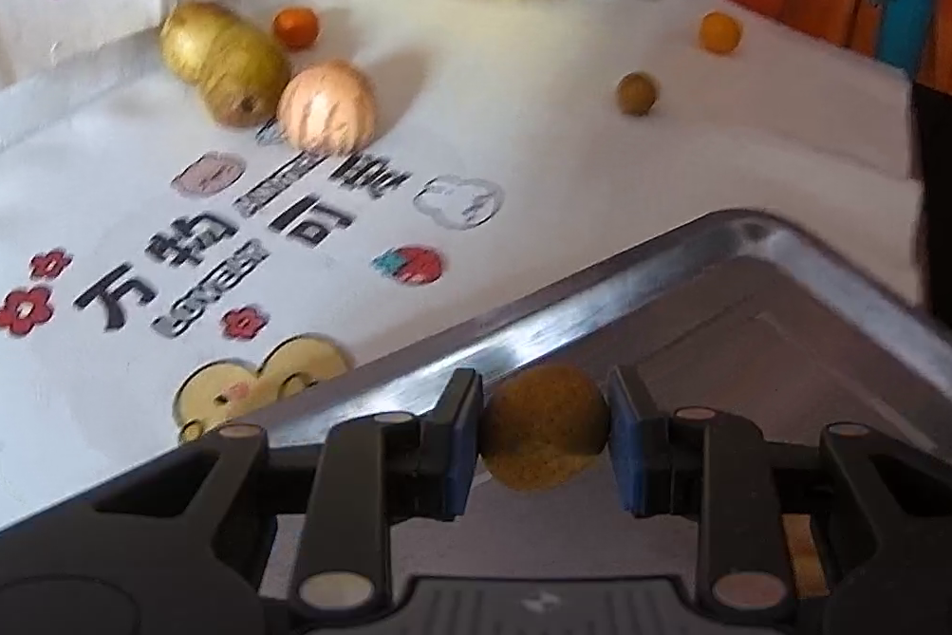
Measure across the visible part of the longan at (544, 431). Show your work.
Physical size ≈ 2.5 cm
Opposite edges: (544, 366), (544, 490)
Apparent size = 490 - 366 = 124 px
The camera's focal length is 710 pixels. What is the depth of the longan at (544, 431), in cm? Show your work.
Depth = focal length * physical size / apparent size = 710 * 2.5 / 124 = 14.3 cm
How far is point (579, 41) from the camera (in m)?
0.52
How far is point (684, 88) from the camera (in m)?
0.48
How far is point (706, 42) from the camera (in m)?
0.54
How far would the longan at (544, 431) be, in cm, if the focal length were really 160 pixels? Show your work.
Depth = focal length * physical size / apparent size = 160 * 2.5 / 124 = 3.2 cm
